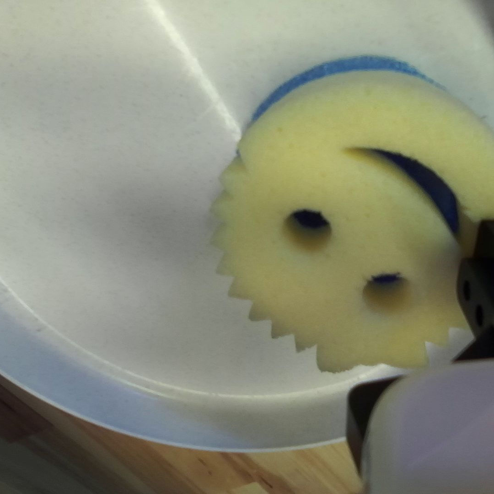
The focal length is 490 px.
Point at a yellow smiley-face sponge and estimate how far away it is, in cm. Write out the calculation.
Position in the image: (334, 237)
Edges: (279, 336), (447, 92)
Size in pixels = √((447 − 279)² + (336 − 92)²) = 296 px
Physical size ≈ 10.3 cm
Distance = focal length × physical size / size in pixels = 490 × 10.3 / 296 = 17.1 cm
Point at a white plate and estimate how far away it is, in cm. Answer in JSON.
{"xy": [62, 109], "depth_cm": 17.3}
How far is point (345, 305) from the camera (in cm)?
17.6
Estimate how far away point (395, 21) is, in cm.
15.6
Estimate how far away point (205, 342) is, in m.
0.235
